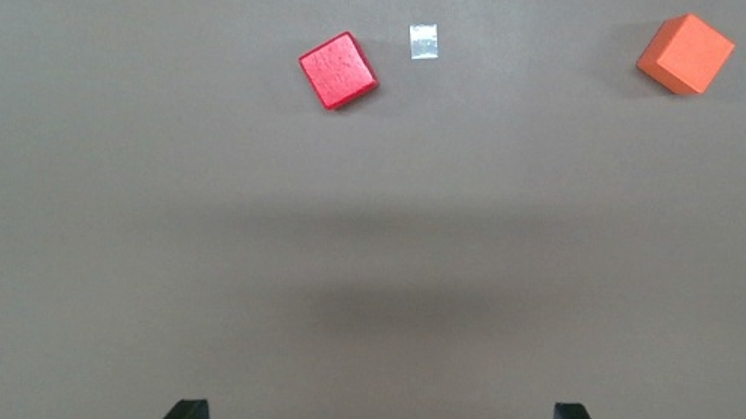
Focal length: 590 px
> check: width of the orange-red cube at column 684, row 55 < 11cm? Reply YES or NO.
YES.
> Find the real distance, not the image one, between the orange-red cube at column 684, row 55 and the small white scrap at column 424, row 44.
Approx. 22cm.
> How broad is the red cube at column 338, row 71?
Approx. 5cm.
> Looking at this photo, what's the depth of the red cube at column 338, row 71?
Approx. 49cm.
